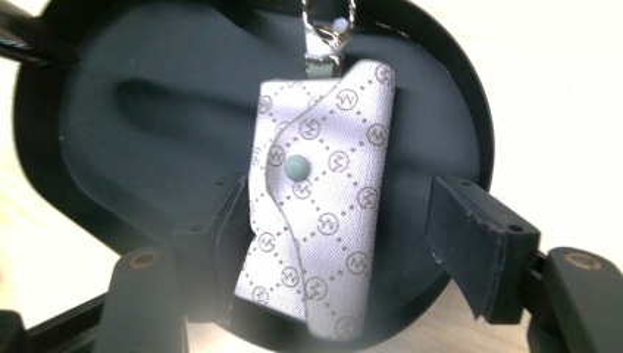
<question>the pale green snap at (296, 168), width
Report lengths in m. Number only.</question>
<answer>0.011</answer>
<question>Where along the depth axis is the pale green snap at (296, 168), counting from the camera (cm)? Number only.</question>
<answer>13.1</answer>
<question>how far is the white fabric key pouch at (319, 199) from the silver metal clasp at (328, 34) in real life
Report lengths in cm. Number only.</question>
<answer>7.1</answer>
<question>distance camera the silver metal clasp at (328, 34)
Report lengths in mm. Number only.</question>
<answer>137</answer>
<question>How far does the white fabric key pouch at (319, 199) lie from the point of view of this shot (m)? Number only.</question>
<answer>0.130</answer>
